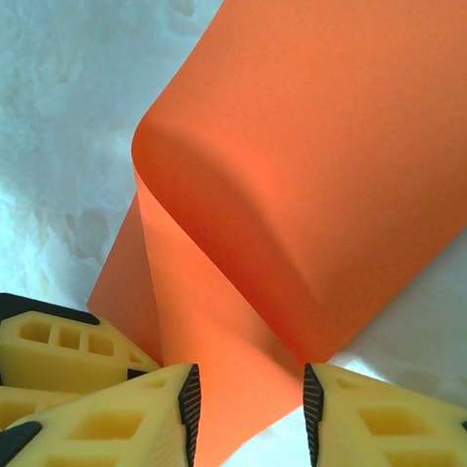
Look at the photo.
Centering the tool tip on the bright orange paper sheet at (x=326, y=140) calls for a sideways translation of two centimetres to the right.
